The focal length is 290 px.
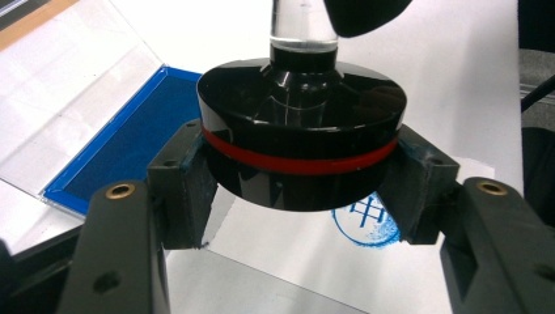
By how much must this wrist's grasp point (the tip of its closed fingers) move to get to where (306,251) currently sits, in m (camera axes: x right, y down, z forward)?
(0.012, 0.058, 0.051)

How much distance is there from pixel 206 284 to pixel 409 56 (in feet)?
0.784

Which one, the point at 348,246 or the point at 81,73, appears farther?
the point at 81,73

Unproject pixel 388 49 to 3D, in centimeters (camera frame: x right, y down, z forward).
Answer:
(10.0, -9.8, 25.7)

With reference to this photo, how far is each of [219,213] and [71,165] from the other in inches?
4.20

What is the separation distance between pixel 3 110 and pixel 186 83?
0.178 metres

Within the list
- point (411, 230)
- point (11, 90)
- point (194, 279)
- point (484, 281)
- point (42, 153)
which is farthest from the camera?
point (11, 90)

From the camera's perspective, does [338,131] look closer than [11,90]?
Yes

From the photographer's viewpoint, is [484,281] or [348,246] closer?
[484,281]

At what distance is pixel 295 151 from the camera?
0.214 feet

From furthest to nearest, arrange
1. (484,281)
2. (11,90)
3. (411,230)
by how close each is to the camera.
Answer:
(11,90) > (411,230) > (484,281)

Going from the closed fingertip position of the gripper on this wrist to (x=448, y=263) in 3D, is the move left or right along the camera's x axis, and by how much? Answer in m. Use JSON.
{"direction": "right", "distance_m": 0.039}

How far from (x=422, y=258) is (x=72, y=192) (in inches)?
8.32

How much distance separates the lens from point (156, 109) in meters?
0.217

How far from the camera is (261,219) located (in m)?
0.173

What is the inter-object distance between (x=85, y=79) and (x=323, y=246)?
0.271 m

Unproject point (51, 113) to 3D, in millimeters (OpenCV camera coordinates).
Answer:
(-199, -39, 248)

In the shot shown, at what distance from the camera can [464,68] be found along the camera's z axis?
23.2 cm

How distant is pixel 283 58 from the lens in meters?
0.075

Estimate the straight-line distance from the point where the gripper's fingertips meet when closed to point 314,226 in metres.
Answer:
0.077

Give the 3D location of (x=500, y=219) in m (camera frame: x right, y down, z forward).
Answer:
(0.048, 0.013, 0.061)

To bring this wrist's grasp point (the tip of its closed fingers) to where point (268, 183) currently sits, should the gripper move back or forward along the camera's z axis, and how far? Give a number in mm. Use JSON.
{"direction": "back", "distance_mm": 36}

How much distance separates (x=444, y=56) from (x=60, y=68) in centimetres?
36.7

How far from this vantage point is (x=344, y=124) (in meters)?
0.064

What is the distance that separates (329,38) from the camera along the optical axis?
0.076m

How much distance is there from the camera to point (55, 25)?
1.118 feet

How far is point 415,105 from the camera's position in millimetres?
214
